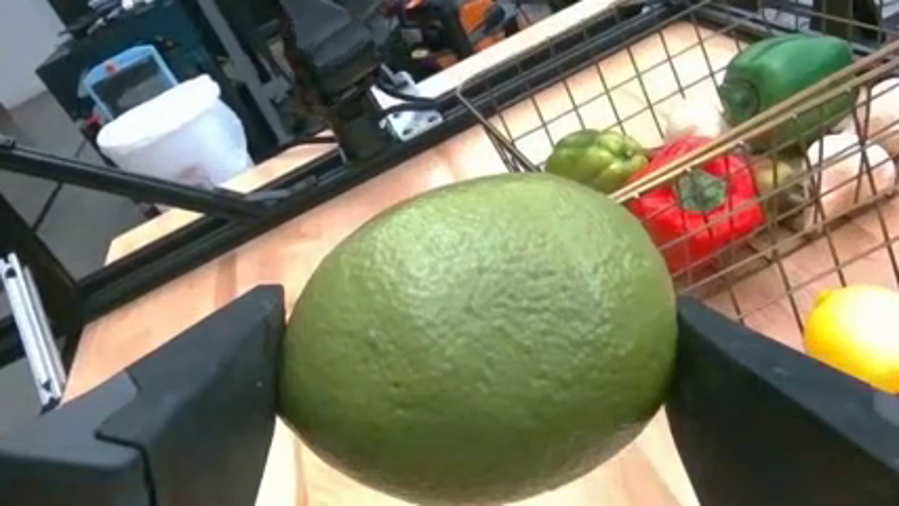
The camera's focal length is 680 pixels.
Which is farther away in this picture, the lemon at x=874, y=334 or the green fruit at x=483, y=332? The lemon
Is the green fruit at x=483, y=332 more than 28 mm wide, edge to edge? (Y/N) Y
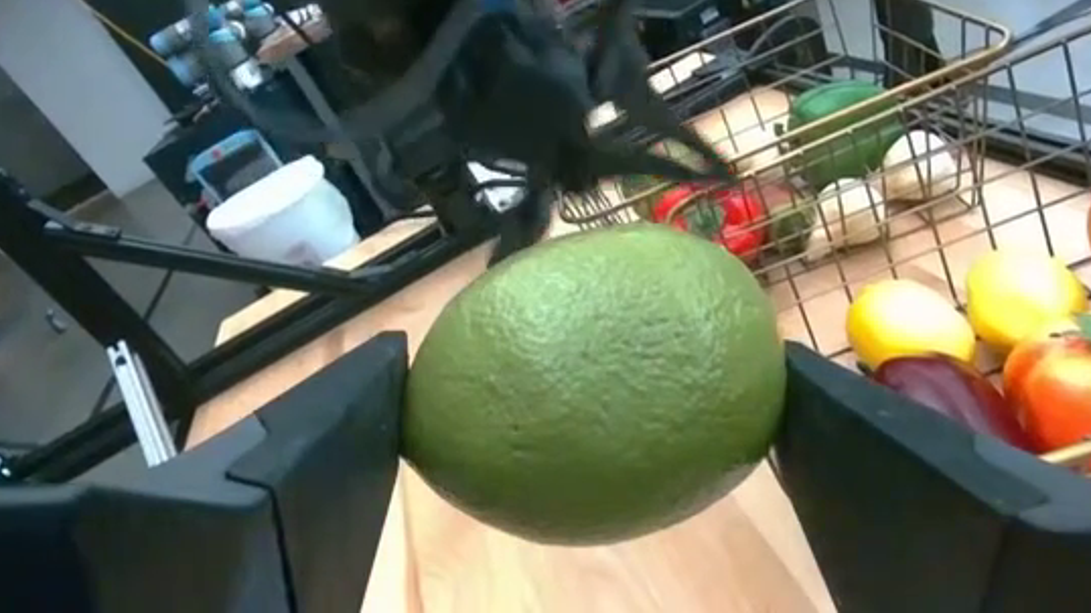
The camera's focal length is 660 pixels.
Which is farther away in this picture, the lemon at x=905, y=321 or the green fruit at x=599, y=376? The lemon
